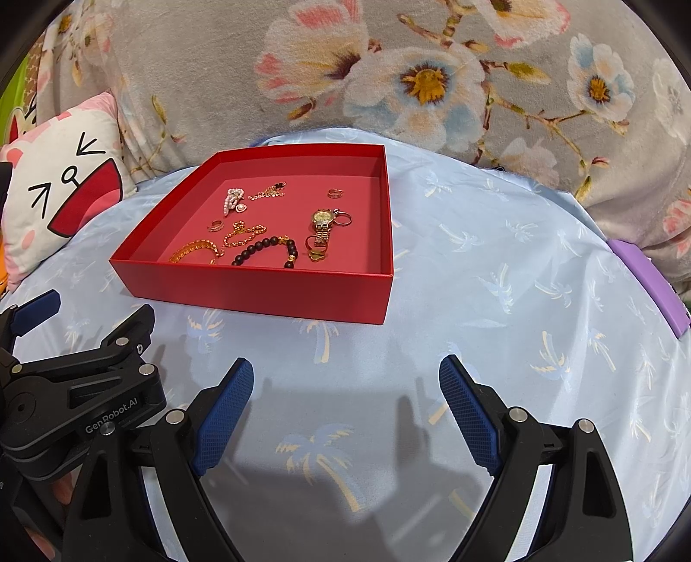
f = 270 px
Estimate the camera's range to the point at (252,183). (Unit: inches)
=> roughly 13.3 inches
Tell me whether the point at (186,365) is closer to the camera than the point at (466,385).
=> no
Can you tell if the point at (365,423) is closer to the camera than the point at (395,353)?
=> yes
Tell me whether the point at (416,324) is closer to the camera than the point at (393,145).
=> yes
